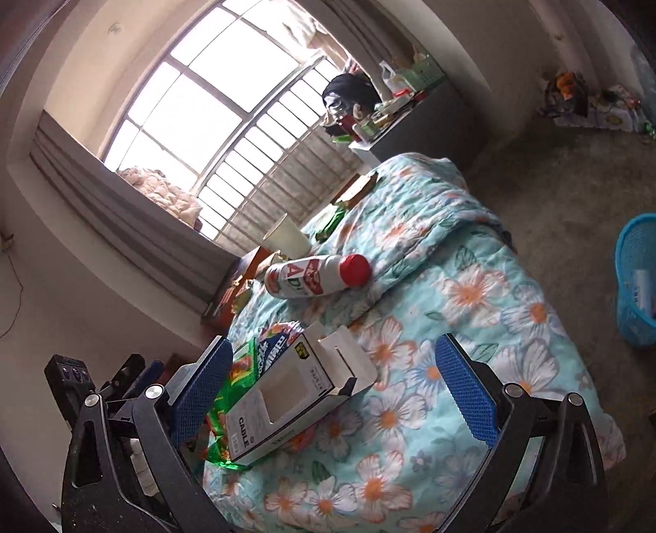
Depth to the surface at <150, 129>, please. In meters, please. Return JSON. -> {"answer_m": 1.717}
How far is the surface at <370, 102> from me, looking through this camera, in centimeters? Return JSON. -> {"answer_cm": 122.9}
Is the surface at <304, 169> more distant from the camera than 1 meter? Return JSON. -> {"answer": true}
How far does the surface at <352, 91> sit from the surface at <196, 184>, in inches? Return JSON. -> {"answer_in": 67.7}
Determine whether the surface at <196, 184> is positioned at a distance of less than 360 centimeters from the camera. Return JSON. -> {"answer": true}
